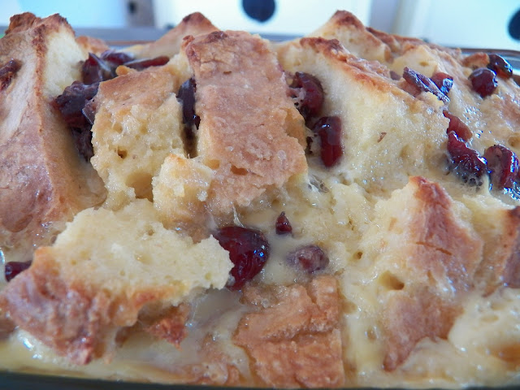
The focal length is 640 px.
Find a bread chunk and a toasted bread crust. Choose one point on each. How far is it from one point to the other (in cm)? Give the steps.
Bread chunk: pixel (371, 118), depth ≈ 15.2 cm
Toasted bread crust: pixel (244, 118), depth ≈ 14.9 cm
Offset across the image ≈ 3.0 cm
Depth offset = 15.2 - 14.9 = 0.3 cm
Total distance = √(offset across the image² + depth offset²) = √(3.0² + 0.3²) = 3.0 cm
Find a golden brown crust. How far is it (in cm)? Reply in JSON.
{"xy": [426, 269], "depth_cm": 13.1}
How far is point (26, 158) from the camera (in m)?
0.145
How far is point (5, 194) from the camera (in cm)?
14.4
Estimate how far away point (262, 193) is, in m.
0.145
